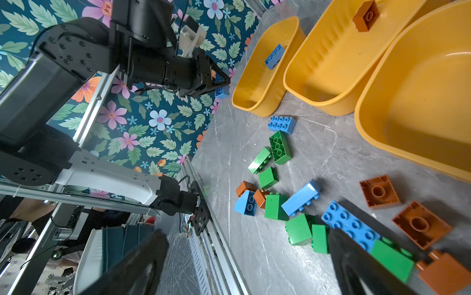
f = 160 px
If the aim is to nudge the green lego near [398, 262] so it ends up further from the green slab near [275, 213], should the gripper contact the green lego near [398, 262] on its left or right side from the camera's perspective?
left
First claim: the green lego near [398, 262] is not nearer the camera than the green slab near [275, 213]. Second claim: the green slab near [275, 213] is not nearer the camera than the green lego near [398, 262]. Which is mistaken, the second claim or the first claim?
the first claim
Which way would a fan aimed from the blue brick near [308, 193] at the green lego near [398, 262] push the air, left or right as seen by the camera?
right
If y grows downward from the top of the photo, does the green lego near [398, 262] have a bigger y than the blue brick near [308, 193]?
yes
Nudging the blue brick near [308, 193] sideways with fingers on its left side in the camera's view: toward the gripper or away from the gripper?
away from the gripper
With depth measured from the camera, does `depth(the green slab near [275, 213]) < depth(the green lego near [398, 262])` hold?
no
